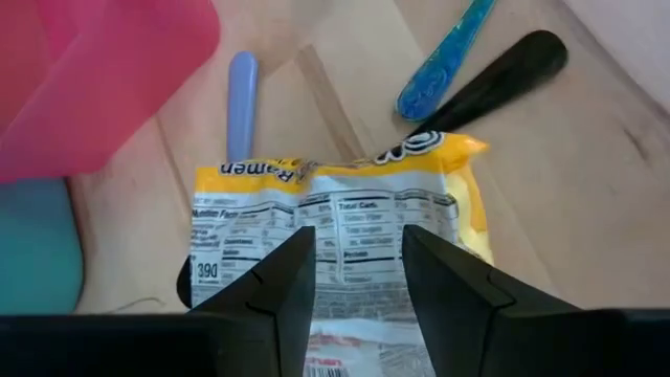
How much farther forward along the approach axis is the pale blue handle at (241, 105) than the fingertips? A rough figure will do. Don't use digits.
Eleven centimetres.
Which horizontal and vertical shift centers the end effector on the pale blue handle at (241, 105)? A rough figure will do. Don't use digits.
Left: six centimetres and up: three centimetres.
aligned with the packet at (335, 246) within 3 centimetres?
Yes.
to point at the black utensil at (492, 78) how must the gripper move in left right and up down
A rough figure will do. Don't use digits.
Right: six centimetres and up: five centimetres.
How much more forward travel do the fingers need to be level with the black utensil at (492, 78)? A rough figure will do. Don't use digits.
Five centimetres.
